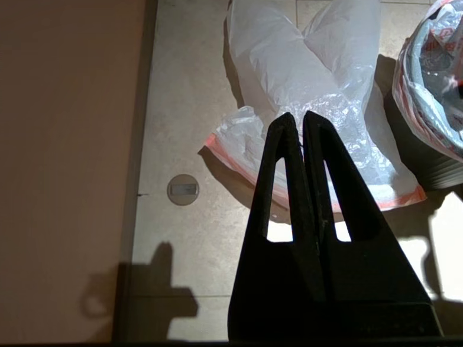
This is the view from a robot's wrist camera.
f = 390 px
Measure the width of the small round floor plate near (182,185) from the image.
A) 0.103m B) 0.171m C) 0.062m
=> C
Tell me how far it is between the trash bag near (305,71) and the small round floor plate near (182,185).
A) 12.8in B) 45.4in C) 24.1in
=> A
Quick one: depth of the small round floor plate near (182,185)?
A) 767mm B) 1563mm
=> A
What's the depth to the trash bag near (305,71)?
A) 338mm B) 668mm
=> B
